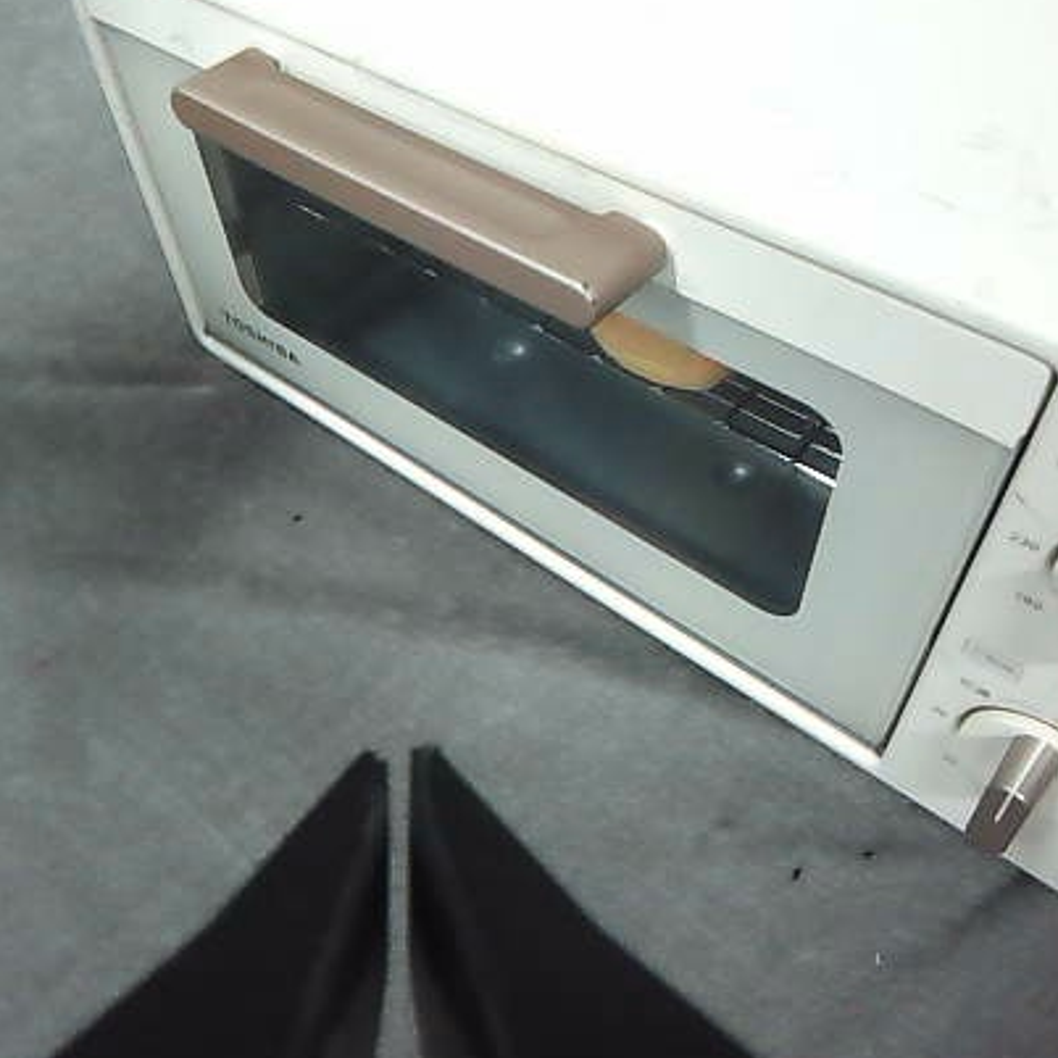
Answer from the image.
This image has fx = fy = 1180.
estimated width of the handle located at <567, 259> ... 24 millimetres.
depth reading for the handle located at <567, 259> ... 249 millimetres.
